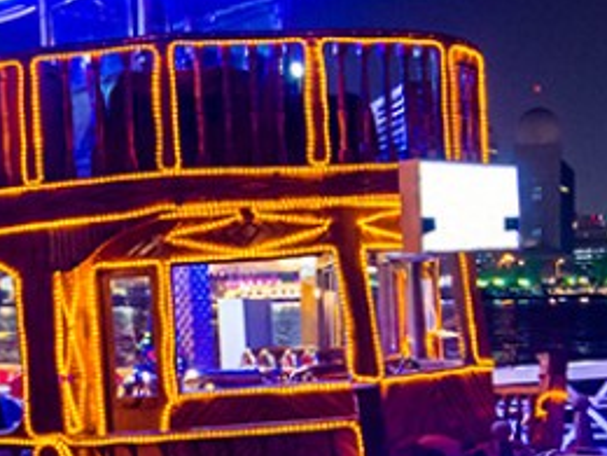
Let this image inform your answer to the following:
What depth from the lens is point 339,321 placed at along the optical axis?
1058 centimetres

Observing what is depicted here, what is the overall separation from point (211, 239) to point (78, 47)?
141 centimetres

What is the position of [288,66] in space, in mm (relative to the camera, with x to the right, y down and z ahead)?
(-109, -957, 8601)

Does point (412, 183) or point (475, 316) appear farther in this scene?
point (475, 316)

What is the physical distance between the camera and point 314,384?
9108mm

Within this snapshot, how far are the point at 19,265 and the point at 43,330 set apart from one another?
44 centimetres

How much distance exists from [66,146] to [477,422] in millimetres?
3347

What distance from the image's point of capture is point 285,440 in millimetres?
8437

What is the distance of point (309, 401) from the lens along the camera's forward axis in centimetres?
910

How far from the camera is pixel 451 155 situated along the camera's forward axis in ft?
30.2

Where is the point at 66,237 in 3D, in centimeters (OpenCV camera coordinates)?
(-145, 5, 853)

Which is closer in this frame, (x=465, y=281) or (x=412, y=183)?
(x=412, y=183)

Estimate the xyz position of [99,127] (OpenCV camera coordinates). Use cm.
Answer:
(-124, -61, 849)

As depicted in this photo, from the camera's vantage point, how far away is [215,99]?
8524mm

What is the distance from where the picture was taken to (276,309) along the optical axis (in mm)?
11743

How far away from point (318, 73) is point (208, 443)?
230 centimetres

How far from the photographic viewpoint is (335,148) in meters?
8.64

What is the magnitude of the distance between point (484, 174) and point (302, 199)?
1.10 metres

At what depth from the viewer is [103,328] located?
867 cm

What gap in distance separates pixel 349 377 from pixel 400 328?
182 centimetres
